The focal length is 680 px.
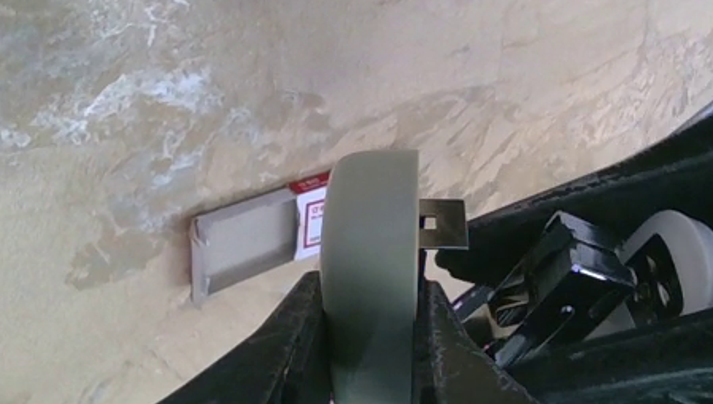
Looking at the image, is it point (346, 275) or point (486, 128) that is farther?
point (486, 128)

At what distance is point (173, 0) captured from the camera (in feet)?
0.79

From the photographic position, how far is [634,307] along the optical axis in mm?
124

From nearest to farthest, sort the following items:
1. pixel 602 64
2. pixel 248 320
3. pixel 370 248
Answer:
1. pixel 370 248
2. pixel 248 320
3. pixel 602 64

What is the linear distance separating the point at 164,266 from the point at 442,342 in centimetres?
22.1

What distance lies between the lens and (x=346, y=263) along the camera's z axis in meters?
0.11

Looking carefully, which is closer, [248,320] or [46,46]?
[46,46]

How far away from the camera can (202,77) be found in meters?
0.27

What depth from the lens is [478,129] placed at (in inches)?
15.29

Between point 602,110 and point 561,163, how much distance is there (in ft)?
0.16

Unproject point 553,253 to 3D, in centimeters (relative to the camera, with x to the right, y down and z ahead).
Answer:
(3.9, 1.0, 13.1)

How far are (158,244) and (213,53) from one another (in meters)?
0.09

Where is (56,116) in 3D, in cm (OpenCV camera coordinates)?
(-10.1, -2.9, 23.9)

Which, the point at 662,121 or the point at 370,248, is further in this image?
the point at 662,121

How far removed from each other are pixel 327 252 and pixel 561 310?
4.8 centimetres

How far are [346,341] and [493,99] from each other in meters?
0.29

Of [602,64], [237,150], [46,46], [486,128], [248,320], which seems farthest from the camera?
[602,64]

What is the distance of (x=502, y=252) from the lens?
0.14 m

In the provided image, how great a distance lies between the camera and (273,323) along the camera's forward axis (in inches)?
4.42

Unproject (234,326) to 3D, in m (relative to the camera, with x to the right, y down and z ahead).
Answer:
(-0.060, 0.062, 0.347)

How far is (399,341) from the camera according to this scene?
11.6cm

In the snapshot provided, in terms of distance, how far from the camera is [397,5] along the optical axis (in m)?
0.30

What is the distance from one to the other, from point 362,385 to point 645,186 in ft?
0.22
